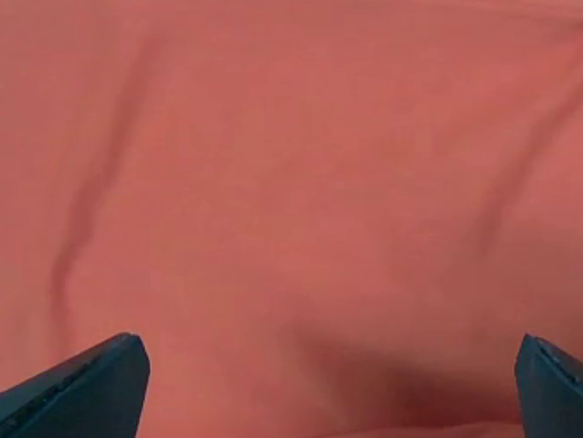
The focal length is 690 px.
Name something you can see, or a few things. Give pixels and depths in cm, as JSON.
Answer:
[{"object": "t-shirt", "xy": [324, 195], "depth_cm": 25.8}]

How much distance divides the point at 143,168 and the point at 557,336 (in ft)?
0.561

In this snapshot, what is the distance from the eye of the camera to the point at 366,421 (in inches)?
10.04

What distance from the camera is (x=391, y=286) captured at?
0.819ft

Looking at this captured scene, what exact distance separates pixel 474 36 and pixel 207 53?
0.331 ft

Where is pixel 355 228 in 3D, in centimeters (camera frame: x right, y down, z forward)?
(2.4, 0.4, 25.4)

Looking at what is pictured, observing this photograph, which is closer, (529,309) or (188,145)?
(529,309)

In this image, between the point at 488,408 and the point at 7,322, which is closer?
the point at 488,408

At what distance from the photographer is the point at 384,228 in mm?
250

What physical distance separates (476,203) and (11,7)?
0.685 feet

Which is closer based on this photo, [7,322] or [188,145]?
[188,145]

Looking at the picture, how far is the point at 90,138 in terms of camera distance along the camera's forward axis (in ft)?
0.964

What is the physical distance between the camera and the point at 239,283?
272 millimetres

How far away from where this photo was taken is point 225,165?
27.2 centimetres

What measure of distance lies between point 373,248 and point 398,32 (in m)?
0.077

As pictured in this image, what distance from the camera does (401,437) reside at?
25.0cm

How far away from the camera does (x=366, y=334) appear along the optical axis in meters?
0.254

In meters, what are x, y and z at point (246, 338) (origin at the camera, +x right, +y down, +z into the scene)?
(-0.017, 0.047, 0.272)
